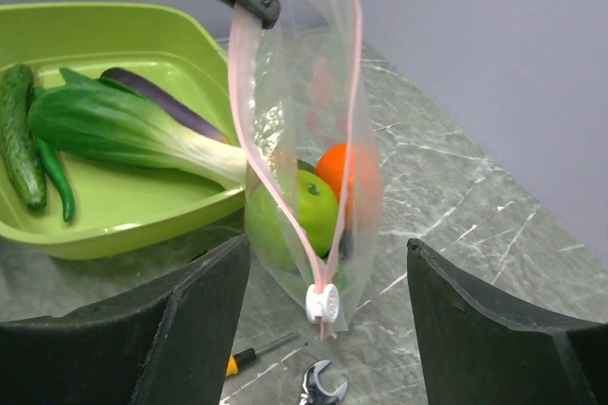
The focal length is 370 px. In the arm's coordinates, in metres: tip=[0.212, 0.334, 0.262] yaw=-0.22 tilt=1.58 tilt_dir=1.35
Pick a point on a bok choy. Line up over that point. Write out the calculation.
Bok choy: at (103, 124)
Spot straight below the gripper: (261, 393)
Error right in the picture: about -0.206 m
Error up in the picture: about 0.225 m
Picture right, in the arm's axes = (cos(yaw), sin(yaw)) = (cos(-0.22), sin(-0.22)) = (0.976, -0.218)
Picture up, in the arm's axes = (-sin(yaw), cos(yaw)) = (0.218, 0.976)
Move = error right * picture right + error up * picture up = -0.206 * (0.976, -0.218) + 0.225 * (0.218, 0.976) = (-0.152, 0.265) m
New position = tip + move = (0.212, 0.334) + (-0.152, 0.265) = (0.060, 0.599) m
Distance to move = sqrt((-0.152)^2 + 0.265^2) = 0.305 m
Already lined up (within 0.02 m)? 0.305 >= 0.02, so no
